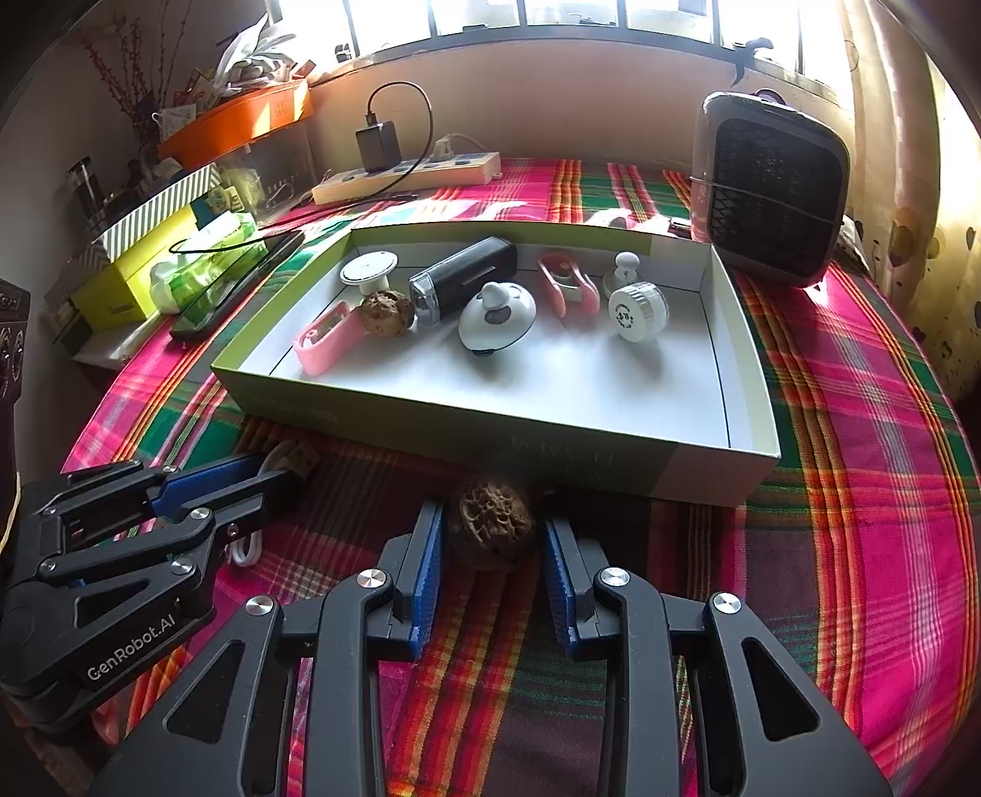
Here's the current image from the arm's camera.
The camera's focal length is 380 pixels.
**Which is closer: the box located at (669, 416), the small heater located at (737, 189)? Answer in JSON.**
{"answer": "box"}

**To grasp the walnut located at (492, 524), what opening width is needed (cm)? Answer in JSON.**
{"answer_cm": 2.5}

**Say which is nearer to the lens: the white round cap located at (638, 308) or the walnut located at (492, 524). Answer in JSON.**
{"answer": "walnut"}

